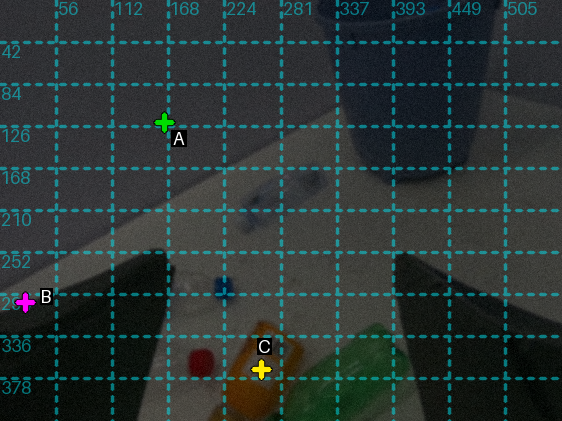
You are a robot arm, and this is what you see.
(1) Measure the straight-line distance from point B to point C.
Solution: 482 mm
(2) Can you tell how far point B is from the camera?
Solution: 642 mm
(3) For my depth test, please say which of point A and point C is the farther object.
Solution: point A
